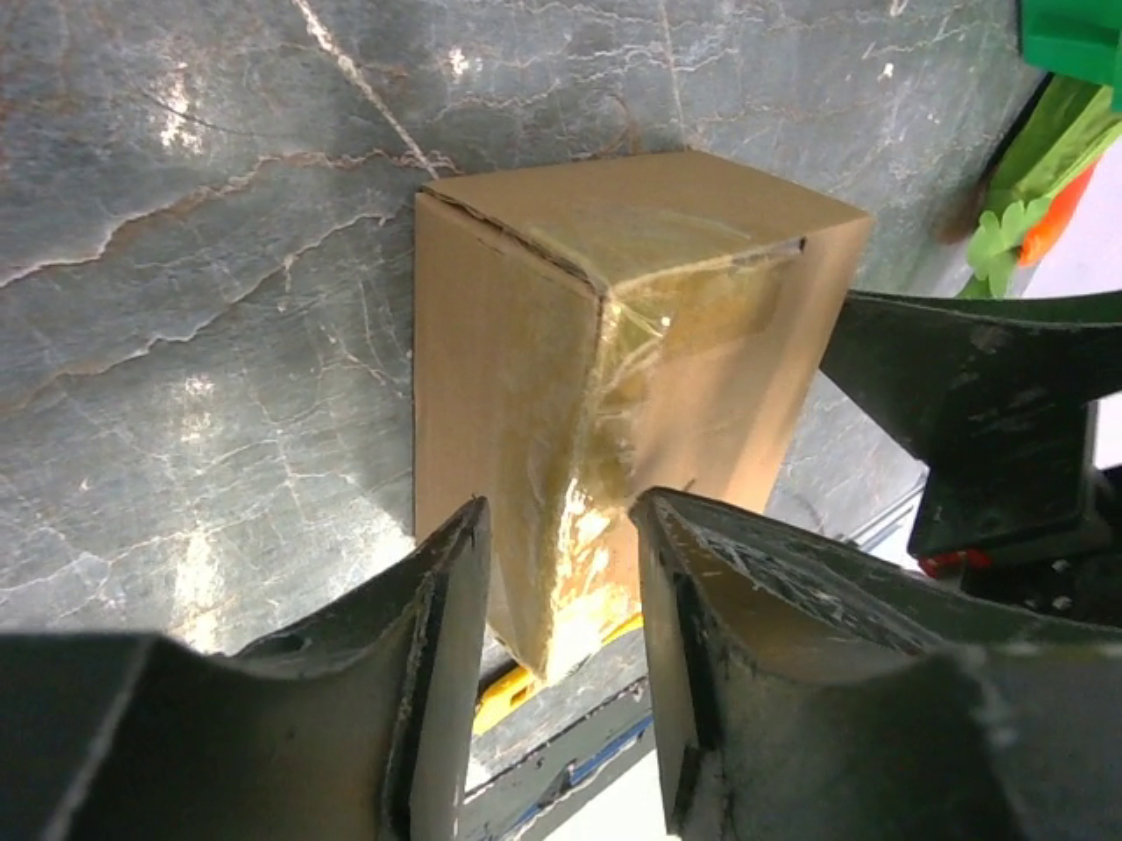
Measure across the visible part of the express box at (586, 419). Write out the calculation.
Real size: about 11.3 cm
Opposite edges: (412, 419), (796, 419)
Size in pixels = 796 - 412 = 384 px
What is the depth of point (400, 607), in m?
0.086
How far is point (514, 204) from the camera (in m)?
0.143
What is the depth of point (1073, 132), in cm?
38.4
